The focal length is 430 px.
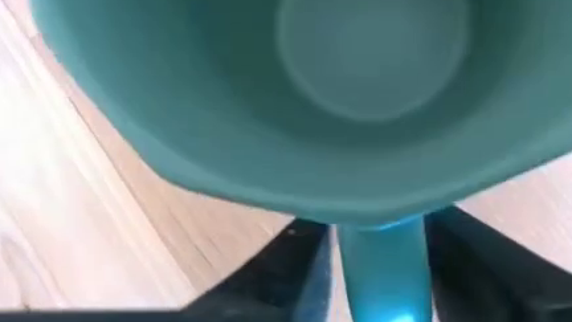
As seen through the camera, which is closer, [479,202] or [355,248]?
[355,248]

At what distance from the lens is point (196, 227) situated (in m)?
0.168

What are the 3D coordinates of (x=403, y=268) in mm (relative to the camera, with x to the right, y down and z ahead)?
(22, 20, 79)

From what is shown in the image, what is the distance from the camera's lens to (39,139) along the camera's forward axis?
0.182 metres

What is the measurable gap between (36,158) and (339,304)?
132 mm

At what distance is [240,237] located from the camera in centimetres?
16.4

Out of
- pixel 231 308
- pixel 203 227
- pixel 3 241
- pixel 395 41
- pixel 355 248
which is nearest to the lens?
pixel 231 308

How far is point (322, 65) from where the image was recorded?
5.13 inches

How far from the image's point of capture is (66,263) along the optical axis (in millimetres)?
183

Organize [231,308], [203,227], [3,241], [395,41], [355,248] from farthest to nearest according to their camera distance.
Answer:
[3,241] → [203,227] → [395,41] → [355,248] → [231,308]

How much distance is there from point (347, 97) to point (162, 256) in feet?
0.317

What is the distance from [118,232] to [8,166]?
2.13 inches

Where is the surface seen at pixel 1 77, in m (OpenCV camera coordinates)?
(-0.113, -0.034, 0.183)

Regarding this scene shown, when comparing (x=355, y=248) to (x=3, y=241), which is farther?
(x=3, y=241)

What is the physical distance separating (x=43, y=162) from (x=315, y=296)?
5.96 inches

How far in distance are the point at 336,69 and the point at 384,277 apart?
0.071m

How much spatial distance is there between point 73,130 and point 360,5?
0.121 meters

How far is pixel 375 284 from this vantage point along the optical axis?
0.079m

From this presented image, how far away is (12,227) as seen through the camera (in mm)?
188

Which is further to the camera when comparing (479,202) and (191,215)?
(191,215)

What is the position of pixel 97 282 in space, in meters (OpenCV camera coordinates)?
(-0.074, 0.048, 0.181)

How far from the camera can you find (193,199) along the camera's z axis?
0.167m

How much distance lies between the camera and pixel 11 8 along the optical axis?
0.180m
